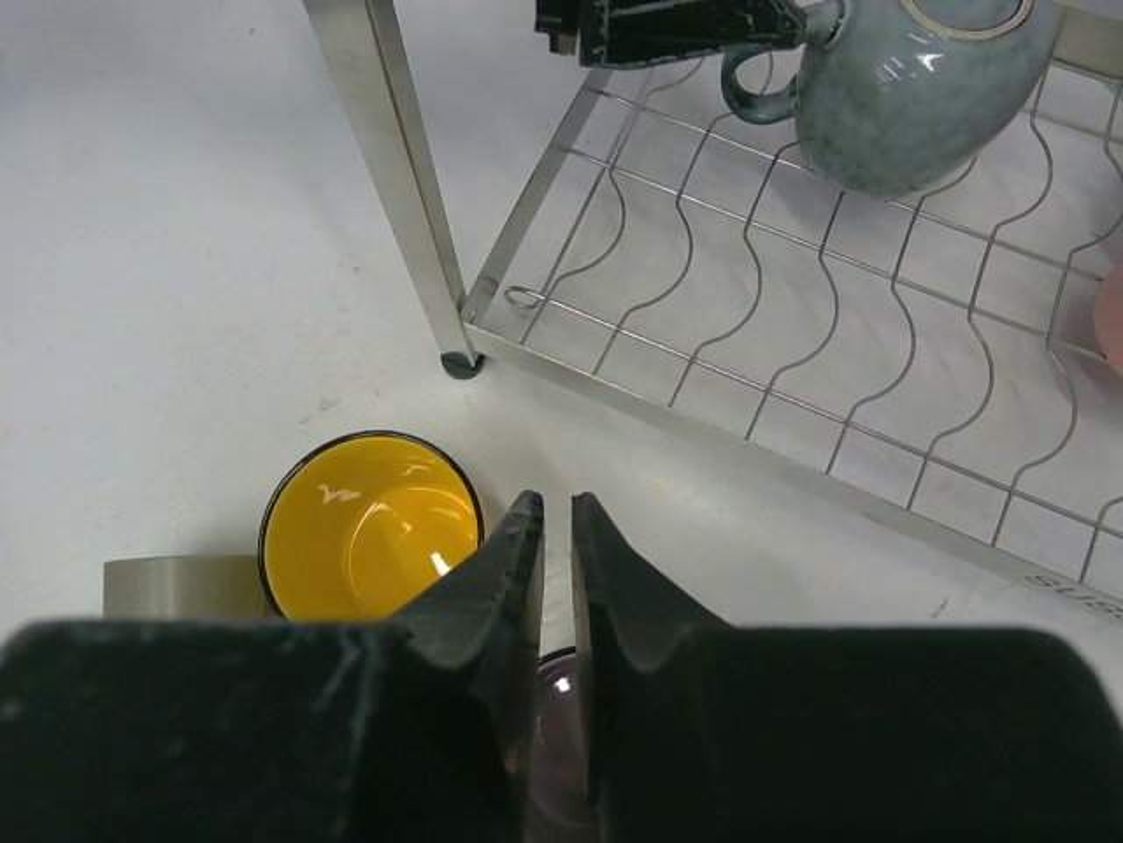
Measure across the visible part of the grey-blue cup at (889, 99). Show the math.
Physical size ≈ 12.4 cm
Opposite edges: (725, 99), (1025, 99)
Size in the image = 1025 - 725 = 300 px
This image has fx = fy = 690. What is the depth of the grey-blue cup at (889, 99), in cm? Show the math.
Depth = focal length × physical size / size in the image = 690 × 12.4 / 300 = 28.5 cm
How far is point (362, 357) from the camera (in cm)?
37.6
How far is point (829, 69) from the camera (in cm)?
28.8
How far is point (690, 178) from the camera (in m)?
0.403
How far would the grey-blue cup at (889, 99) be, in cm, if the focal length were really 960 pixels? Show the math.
Depth = focal length × physical size / size in the image = 960 × 12.4 / 300 = 39.7 cm
